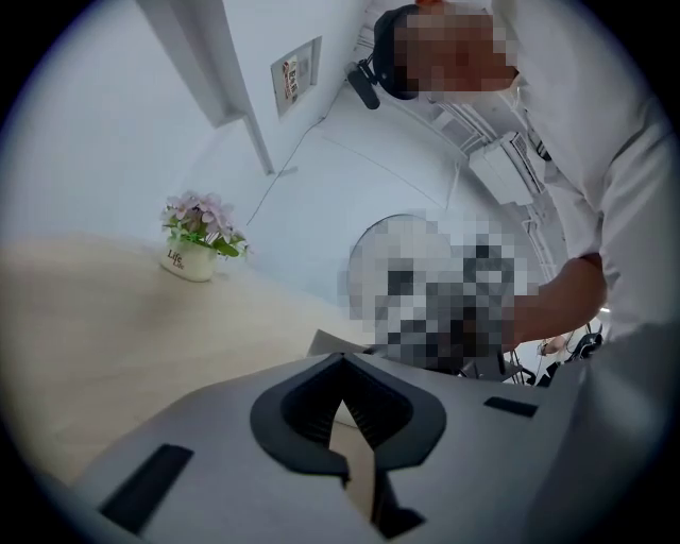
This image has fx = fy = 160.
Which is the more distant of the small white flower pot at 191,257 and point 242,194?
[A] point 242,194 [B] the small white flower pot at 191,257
A
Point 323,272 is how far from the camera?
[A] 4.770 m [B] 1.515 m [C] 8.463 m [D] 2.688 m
B
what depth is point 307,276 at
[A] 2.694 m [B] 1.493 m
B
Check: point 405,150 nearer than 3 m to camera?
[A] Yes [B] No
A
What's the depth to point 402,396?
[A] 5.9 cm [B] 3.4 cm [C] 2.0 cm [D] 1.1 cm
A
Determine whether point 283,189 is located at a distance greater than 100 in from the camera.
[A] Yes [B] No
B
